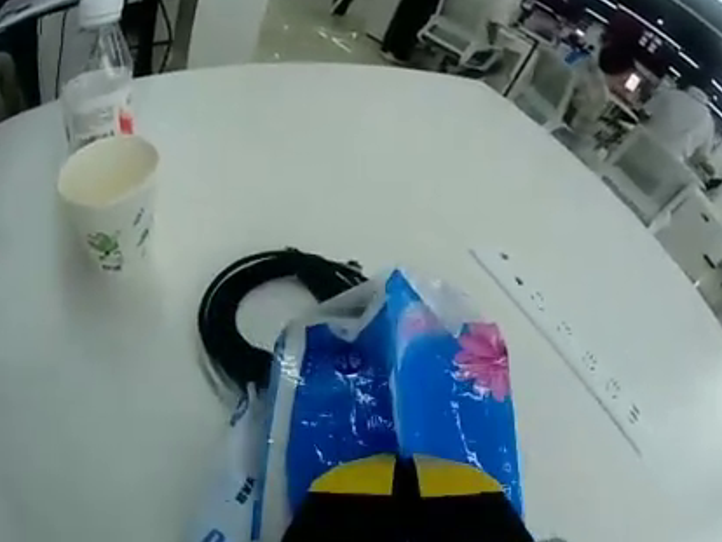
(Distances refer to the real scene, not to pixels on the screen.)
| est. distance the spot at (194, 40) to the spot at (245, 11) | 29.0cm |
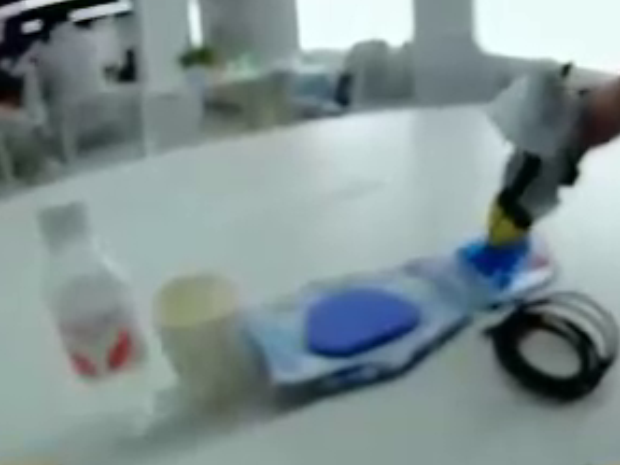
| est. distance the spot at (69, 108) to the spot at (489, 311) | 230.7cm |
